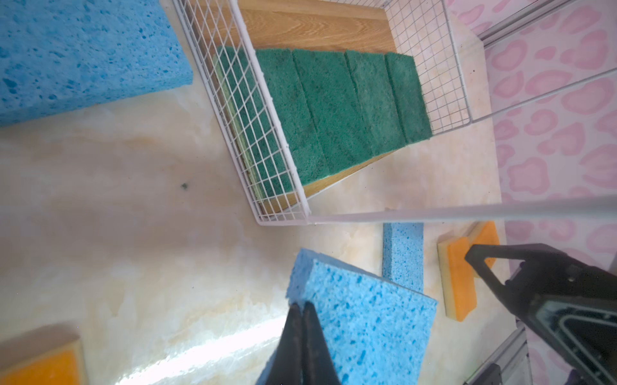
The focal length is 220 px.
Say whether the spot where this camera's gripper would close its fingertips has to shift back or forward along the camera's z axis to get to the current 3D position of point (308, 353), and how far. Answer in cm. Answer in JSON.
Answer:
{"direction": "back", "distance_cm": 2.8}

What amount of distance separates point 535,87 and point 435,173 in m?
0.45

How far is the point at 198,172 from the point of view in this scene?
177 millimetres

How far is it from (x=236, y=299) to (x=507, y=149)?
2.537 ft

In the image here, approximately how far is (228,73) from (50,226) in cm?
14.5

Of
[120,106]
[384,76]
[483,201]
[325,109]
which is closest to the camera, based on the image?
[120,106]

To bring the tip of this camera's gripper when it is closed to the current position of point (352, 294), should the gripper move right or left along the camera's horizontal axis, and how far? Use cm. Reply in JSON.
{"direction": "right", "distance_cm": 2.3}

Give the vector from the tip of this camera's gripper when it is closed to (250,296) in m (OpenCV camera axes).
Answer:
(-0.043, 0.035, 0.095)

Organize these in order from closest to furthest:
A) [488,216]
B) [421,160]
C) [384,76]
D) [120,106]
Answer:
[488,216]
[120,106]
[384,76]
[421,160]

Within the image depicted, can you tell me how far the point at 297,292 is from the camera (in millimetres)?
92

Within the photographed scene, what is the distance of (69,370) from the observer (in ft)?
0.38

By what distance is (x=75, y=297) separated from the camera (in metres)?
0.13

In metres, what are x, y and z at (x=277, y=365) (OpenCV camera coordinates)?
(-0.007, 0.047, 0.062)

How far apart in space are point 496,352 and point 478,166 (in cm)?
37.2

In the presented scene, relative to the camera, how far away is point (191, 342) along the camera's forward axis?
0.533 ft

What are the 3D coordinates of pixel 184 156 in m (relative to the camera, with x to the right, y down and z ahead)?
(-0.092, -0.027, 0.173)

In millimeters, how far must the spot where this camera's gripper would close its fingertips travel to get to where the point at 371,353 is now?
36

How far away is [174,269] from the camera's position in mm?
162

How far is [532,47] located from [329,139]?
2.399 ft

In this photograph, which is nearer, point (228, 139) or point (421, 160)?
point (228, 139)

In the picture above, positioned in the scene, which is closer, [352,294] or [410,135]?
[352,294]

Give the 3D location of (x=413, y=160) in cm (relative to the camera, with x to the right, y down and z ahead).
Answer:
(18.3, -4.8, 35.0)

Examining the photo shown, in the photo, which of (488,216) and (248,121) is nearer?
(488,216)

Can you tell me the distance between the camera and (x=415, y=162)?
0.35 metres

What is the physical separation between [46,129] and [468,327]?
1.972 feet

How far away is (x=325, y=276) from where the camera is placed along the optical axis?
0.296ft

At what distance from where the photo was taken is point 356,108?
238 millimetres
